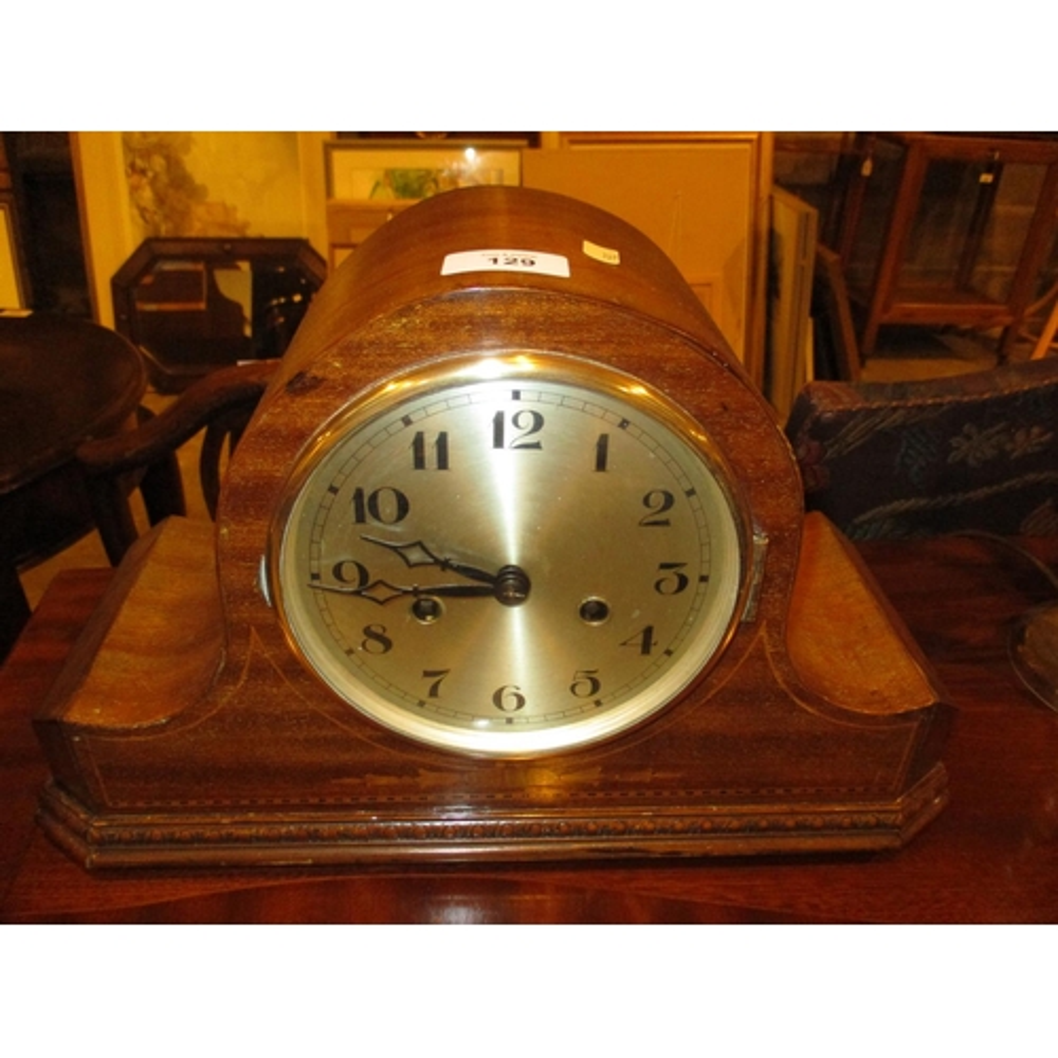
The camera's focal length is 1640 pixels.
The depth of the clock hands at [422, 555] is 62.8 cm.
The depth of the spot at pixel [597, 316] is 59.4 cm.
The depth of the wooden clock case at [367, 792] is 67.3 cm.
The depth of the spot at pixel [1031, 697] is 75.9 cm.
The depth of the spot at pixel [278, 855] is 67.3 cm.
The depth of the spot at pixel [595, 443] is 61.1 cm.
